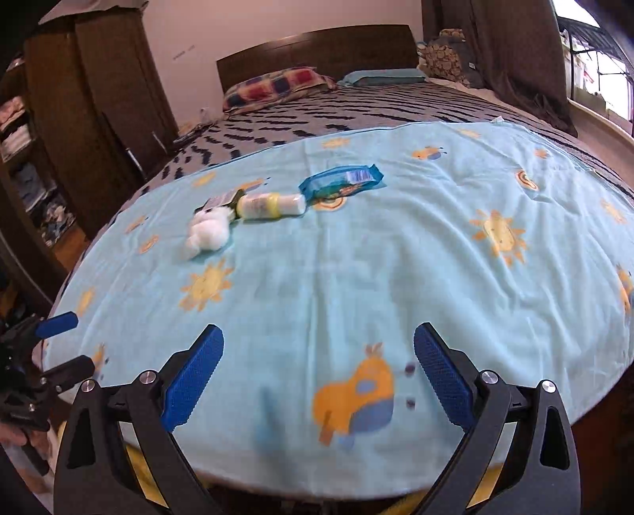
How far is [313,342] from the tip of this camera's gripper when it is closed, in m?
0.028

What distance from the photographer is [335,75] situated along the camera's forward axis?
4.506ft

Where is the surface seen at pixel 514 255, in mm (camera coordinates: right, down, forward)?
(162, -4, 151)

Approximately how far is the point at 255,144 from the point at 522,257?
2.080 feet

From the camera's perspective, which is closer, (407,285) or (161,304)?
(407,285)

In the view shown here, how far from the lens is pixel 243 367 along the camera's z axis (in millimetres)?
150

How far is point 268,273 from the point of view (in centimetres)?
21.3

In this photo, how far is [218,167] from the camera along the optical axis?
0.514 metres

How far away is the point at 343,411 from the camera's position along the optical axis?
0.117 meters

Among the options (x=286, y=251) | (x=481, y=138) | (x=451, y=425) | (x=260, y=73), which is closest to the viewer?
(x=451, y=425)

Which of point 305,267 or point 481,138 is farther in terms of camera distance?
point 481,138

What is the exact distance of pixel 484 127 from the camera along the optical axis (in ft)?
1.305

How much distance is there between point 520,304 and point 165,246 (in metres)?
0.408

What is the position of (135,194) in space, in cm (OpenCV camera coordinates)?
(-59.5, -21.7, 62.3)

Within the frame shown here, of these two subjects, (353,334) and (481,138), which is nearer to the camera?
(353,334)

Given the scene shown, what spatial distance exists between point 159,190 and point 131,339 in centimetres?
49.5

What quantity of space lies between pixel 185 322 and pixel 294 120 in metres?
0.746

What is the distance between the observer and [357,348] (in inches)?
5.50

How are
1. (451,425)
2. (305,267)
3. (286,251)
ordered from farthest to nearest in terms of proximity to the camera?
(286,251) → (305,267) → (451,425)

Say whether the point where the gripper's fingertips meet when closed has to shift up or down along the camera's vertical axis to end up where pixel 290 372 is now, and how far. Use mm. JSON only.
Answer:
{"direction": "down", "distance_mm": 33}

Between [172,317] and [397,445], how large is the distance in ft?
0.696

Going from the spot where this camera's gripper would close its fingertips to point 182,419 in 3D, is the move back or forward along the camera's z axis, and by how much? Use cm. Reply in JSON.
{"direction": "back", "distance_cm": 6.7}

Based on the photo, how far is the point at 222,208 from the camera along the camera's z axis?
0.927 feet

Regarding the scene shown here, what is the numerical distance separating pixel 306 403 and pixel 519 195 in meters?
0.297

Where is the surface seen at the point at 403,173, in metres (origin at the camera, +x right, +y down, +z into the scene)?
(0.113, -0.112, 0.286)

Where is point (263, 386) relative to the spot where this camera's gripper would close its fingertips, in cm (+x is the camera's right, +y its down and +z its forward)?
(-3.4, 4.3, 0.9)

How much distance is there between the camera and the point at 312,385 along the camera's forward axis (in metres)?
0.131
